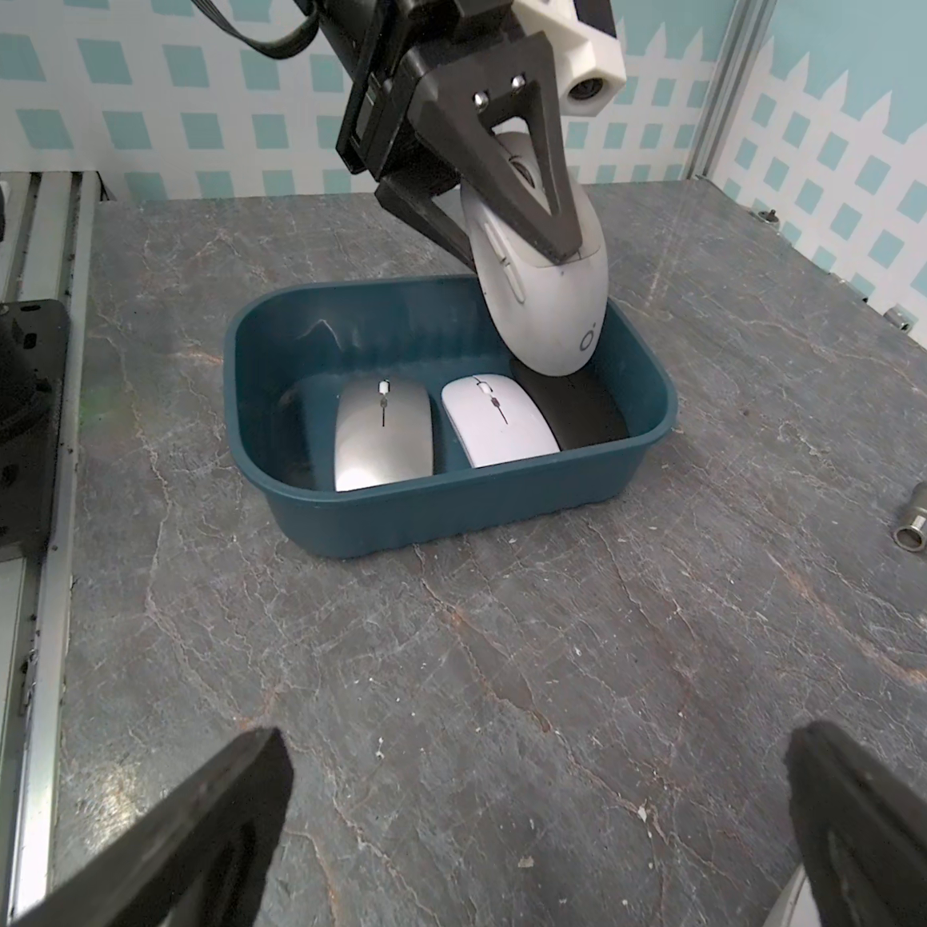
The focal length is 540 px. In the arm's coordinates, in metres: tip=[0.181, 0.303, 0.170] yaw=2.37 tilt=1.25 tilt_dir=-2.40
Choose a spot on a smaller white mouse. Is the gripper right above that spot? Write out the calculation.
Smaller white mouse: pixel (493, 414)
Spot straight below the gripper: (472, 916)
Gap right in the picture ≈ -0.010 m (measured in the arm's xy plane; from this camera angle, the point appears right of the landing spot)
Gap up in the picture ≈ 0.236 m
Picture right, in the arm's axes = (cos(yaw), sin(yaw)) = (cos(2.37), sin(2.37)) = (-0.717, 0.697)
Picture up, in the arm's axes = (-sin(yaw), cos(yaw)) = (-0.697, -0.717)
Move = gap right × picture right + gap up × picture up = -0.010 × (-0.717, 0.697) + 0.236 × (-0.697, -0.717) = (-0.157, -0.176) m
Goal = tip + move = (0.181, 0.303) + (-0.157, -0.176) = (0.024, 0.127) m
Length of the move = √((-0.157)² + (-0.176)²) = 0.236 m
Lined up (within 0.02 m)? 0.236 ≥ 0.02, so no
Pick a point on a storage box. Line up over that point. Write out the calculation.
Storage box: pixel (317, 334)
Spot straight below the gripper: (472, 916)
Gap right in the picture ≈ -0.131 m
Gap up in the picture ≈ 0.277 m
Picture right, in the arm's axes = (cos(yaw), sin(yaw)) = (cos(2.37), sin(2.37)) = (-0.717, 0.697)
Picture up, in the arm's axes = (-sin(yaw), cos(yaw)) = (-0.697, -0.717)
Move = gap right × picture right + gap up × picture up = -0.131 × (-0.717, 0.697) + 0.277 × (-0.697, -0.717) = (-0.099, -0.290) m
Goal = tip + move = (0.181, 0.303) + (-0.099, -0.290) = (0.082, 0.013) m
Length of the move = √((-0.099)² + (-0.290)²) = 0.306 m
Lined up before moving (within 0.02 m)? 0.306 ≥ 0.02, so no
